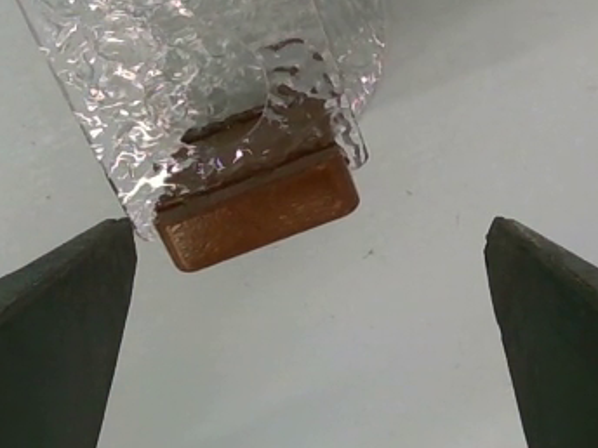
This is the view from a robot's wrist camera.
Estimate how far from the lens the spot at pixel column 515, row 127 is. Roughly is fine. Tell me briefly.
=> Maybe 279 mm.
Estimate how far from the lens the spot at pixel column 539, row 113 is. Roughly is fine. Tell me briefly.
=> About 277 mm.
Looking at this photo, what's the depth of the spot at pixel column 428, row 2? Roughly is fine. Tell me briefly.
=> It's 254 mm away.
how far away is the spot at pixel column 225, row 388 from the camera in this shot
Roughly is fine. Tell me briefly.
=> Estimated at 333 mm.
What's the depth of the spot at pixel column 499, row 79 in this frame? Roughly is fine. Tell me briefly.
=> Looks like 269 mm.
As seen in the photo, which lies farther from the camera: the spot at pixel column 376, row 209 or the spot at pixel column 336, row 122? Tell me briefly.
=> It's the spot at pixel column 376, row 209.
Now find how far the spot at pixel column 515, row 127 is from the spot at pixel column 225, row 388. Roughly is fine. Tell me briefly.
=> Straight line: 180 mm.
